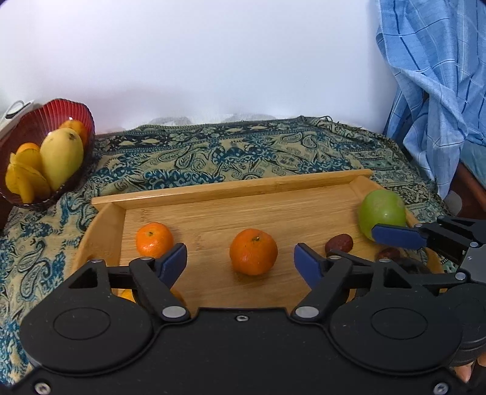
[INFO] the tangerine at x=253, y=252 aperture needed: 4.2cm
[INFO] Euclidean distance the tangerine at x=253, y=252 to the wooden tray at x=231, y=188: 9.7cm
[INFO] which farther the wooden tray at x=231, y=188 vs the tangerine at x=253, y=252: the wooden tray
